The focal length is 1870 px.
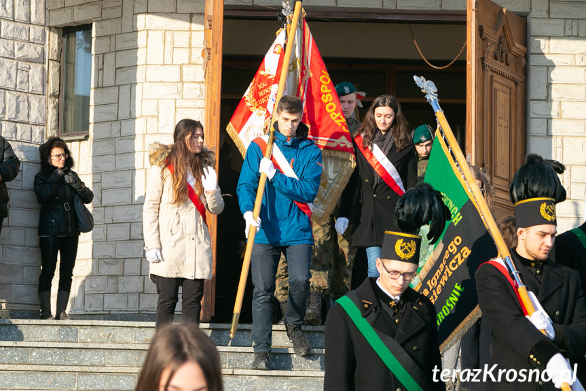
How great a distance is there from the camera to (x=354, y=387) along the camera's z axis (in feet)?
25.7

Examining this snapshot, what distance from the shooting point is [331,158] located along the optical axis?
15266 mm

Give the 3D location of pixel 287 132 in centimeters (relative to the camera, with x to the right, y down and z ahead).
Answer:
(-4, -45, 1340)

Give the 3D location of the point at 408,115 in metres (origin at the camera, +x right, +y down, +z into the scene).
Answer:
(1.57, -1.08, 25.48)

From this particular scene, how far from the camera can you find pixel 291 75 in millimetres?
16047

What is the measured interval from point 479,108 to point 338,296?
8.62 feet

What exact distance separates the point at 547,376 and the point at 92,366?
561 centimetres

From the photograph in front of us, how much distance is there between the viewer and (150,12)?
20.0 meters

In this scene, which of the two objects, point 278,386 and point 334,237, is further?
point 334,237

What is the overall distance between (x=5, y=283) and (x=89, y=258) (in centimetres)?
180

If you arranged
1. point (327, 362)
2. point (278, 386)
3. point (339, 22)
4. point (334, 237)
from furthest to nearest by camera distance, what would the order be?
point (339, 22) → point (334, 237) → point (278, 386) → point (327, 362)

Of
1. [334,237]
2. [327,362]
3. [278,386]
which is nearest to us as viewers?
[327,362]

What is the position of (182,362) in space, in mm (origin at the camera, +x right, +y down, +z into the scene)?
(-235, 356, 4004)

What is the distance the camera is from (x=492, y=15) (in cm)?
1814

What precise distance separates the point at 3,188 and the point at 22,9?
2913 millimetres

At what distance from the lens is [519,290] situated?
27.3ft

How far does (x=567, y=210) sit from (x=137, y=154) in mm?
4548

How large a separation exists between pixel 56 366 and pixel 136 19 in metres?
8.02

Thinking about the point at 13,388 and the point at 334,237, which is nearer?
the point at 13,388

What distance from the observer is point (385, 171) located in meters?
14.6

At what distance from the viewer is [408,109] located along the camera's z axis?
25484 millimetres

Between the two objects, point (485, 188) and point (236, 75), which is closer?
point (485, 188)

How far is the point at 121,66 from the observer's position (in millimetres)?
20219
